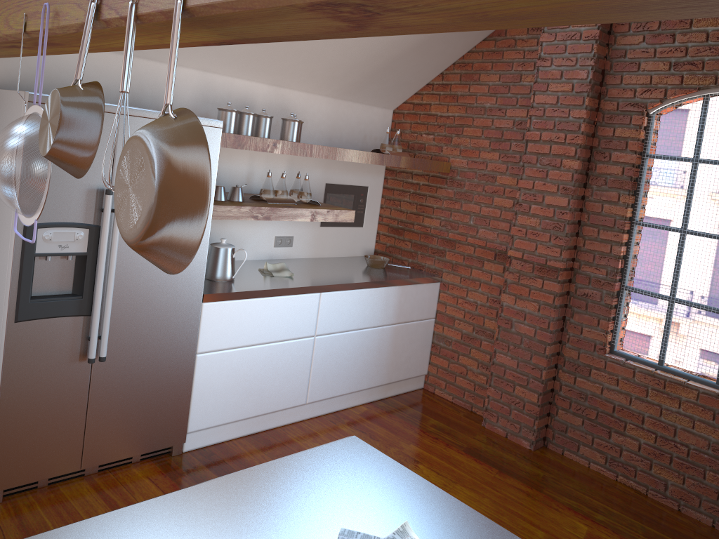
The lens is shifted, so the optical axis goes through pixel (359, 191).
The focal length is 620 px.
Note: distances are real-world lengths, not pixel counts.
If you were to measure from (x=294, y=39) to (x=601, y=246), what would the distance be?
10.5ft

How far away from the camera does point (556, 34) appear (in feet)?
12.7

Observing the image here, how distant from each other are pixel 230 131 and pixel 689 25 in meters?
2.63

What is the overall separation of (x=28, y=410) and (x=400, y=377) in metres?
2.49

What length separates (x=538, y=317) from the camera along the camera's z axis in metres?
3.87

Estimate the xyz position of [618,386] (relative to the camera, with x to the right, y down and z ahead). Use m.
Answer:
(1.52, 1.15, 3.64)

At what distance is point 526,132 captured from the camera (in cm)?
398

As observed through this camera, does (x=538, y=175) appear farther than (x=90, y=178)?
Yes

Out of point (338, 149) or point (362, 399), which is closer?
point (338, 149)

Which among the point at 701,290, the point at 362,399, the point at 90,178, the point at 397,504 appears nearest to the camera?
the point at 397,504

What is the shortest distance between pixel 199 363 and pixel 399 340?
1.59 m

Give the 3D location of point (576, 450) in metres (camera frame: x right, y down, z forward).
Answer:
(1.33, 1.59, 3.79)

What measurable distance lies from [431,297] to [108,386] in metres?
2.37

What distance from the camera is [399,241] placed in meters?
4.90

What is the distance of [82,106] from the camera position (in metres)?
1.14

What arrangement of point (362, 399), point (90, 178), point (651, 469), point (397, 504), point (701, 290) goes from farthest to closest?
point (701, 290)
point (362, 399)
point (651, 469)
point (90, 178)
point (397, 504)

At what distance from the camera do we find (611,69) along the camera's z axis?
12.3ft

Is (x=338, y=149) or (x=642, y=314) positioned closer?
(x=338, y=149)

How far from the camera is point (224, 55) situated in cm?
373

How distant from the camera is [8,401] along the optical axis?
2615 millimetres

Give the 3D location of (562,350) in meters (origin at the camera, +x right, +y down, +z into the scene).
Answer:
(1.28, 1.00, 3.88)

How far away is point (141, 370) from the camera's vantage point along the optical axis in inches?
119

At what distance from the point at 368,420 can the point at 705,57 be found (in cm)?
294
